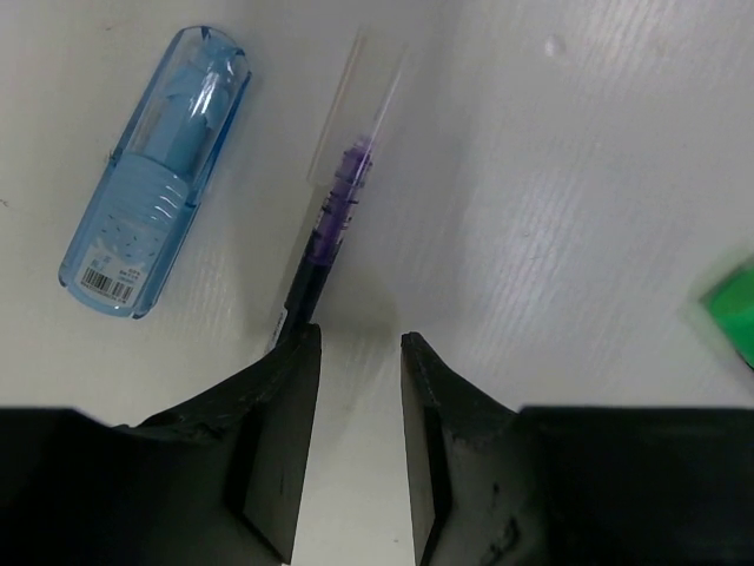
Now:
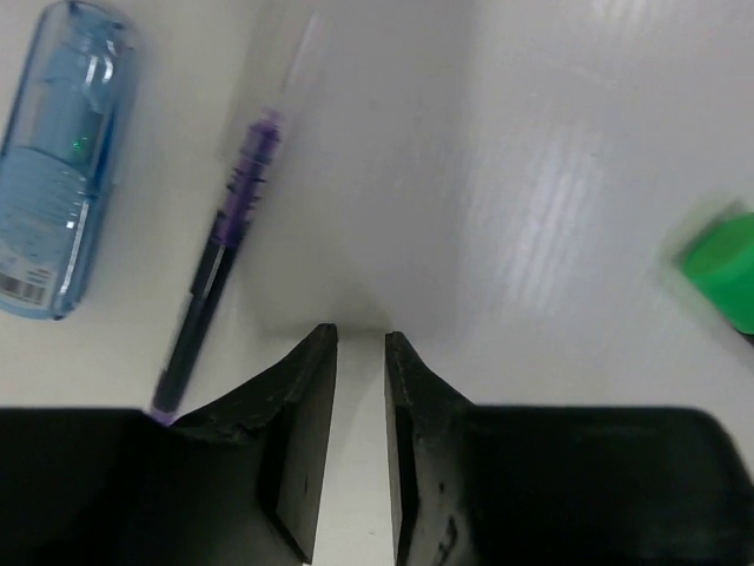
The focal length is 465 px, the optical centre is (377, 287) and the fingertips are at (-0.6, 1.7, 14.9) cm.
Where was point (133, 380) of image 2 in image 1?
[187, 380]
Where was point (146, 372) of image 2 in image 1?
[202, 372]
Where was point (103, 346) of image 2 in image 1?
[169, 346]
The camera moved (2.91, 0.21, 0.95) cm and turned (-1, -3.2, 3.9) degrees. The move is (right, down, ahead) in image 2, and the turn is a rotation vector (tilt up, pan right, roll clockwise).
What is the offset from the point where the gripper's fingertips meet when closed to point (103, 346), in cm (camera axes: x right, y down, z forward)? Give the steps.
In image 1: (169, 346)
Lens distortion: small
Corrected for the turn = (169, 346) rotated by (1, 3.2, -3.9) degrees = (204, 349)
Disparity in x = 204 − 103 = 101 px
Pixels from centre = 204 − 377 = -173 px
Depth = (focal length × move right − pixels from centre × move ahead) / disparity = (465 × 2.91 − (-173) × 0.95) / 101 = (1353.15 − (-164.35)) / 101 = 1517.5 / 101 = 15.0 cm
Right of the camera ≈ -9.0 cm
Down from the camera ≈ 1.9 cm
Offset = (right, down, depth) − fingertips = (-9.0, 1.9, 15.0) − (-0.6, 1.7, 14.9) = (-8.4, 0.2, 0.1) cm
Between the fingers? no
